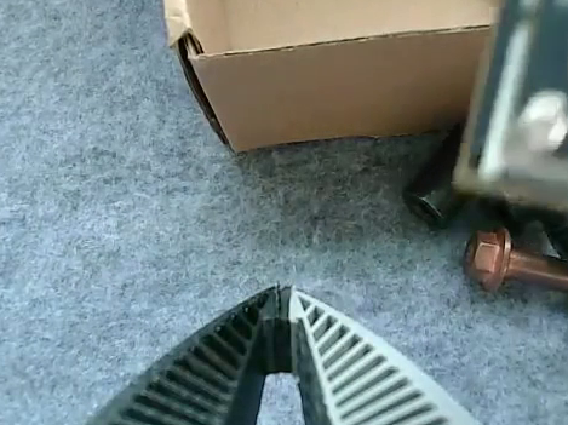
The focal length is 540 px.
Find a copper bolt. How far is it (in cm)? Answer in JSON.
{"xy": [493, 262], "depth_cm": 15.8}
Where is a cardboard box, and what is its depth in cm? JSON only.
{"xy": [308, 33], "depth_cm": 20.0}
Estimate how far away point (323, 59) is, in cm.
13.7
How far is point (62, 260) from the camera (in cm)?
18.1
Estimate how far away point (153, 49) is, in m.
0.203
